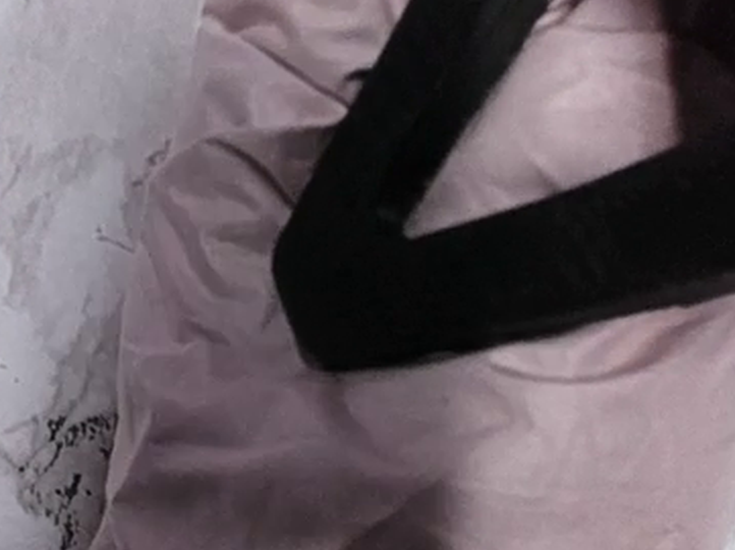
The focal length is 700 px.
Between pixel column 145, row 23 and the umbrella located at column 422, row 506, the nearer to the camera turns out to be the umbrella located at column 422, row 506.
The umbrella located at column 422, row 506 and pixel column 296, row 441 are 14 mm apart.
The camera sees pixel column 296, row 441 at a depth of 64 mm.
